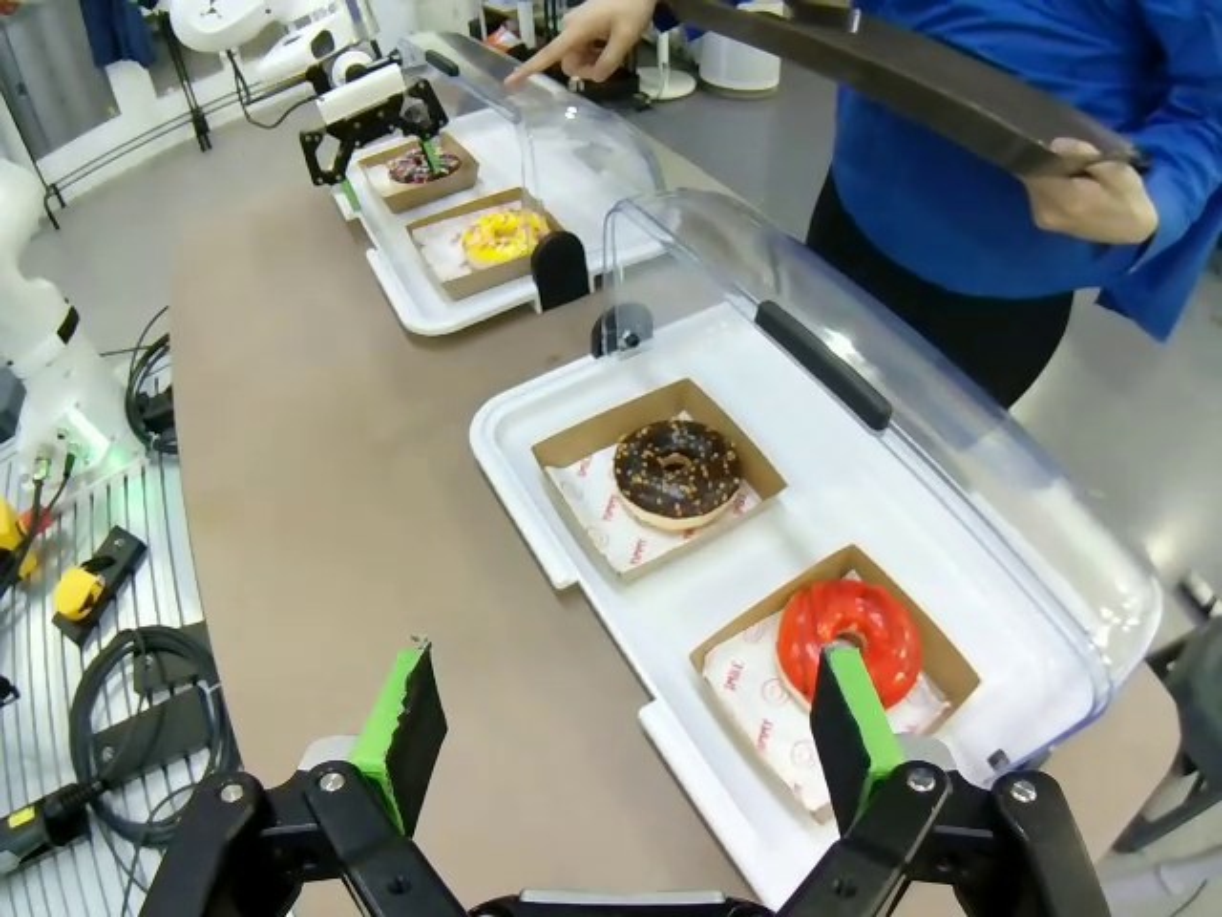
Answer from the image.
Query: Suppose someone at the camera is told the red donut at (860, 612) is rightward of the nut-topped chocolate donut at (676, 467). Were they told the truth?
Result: yes
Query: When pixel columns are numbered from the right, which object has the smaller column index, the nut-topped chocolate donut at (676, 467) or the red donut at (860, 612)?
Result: the red donut
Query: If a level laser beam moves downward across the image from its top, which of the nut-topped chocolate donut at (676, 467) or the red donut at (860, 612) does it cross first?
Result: the nut-topped chocolate donut
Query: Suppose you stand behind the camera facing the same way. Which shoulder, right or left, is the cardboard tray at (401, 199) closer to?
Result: left
